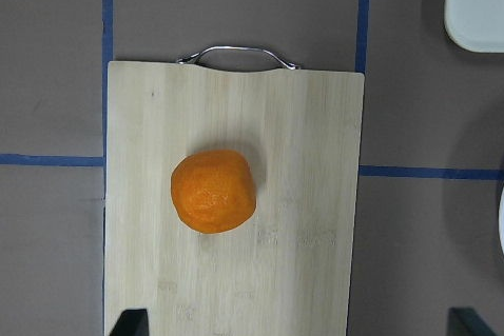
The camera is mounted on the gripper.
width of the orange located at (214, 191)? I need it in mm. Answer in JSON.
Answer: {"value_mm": 73}
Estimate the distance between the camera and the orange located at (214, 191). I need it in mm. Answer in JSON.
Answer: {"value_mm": 412}
